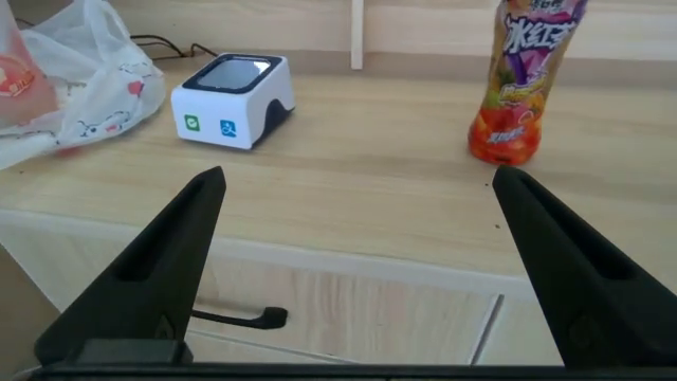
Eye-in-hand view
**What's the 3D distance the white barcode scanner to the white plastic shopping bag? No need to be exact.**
15 inches

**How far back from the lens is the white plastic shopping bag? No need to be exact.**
20 inches

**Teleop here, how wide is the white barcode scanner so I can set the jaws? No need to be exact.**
5 inches

